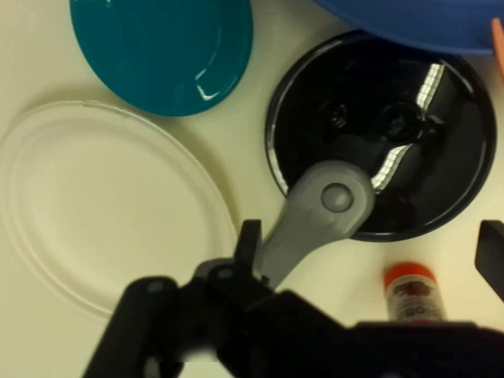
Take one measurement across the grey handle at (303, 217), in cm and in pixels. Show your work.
True size ~ 3.6 cm
Endpoints: (285, 201), (331, 242)
Size in the image = sqrt((331 - 285)**2 + (242 - 201)**2) = 62 px
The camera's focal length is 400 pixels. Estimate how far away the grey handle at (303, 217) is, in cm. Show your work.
Distance = focal length * true size / size in the image = 400 * 3.6 / 62 = 23.2 cm
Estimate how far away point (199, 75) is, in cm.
22.1
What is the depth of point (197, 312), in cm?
11.2
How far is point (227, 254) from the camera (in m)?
0.26
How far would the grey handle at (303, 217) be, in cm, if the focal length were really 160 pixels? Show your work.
Distance = focal length * true size / size in the image = 160 * 3.6 / 62 = 9.3 cm
